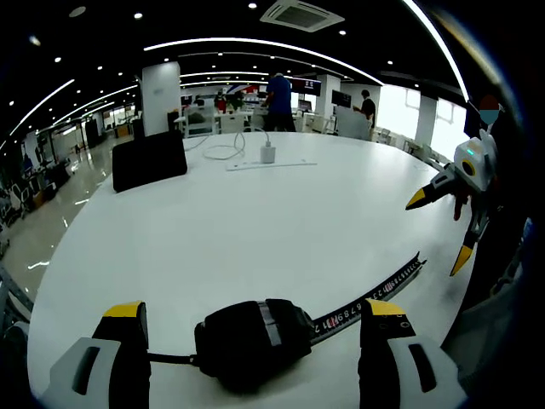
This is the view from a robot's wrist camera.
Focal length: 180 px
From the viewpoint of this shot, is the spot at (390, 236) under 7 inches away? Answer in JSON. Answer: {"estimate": false}
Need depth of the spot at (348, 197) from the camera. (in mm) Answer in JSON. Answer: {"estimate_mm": 390}
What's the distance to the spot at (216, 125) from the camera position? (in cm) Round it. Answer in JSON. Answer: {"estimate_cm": 278}
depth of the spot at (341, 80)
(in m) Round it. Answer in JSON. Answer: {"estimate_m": 4.95}
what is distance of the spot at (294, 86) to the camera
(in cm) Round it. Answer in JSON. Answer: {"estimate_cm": 317}
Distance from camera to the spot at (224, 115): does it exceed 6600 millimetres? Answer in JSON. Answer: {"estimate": false}
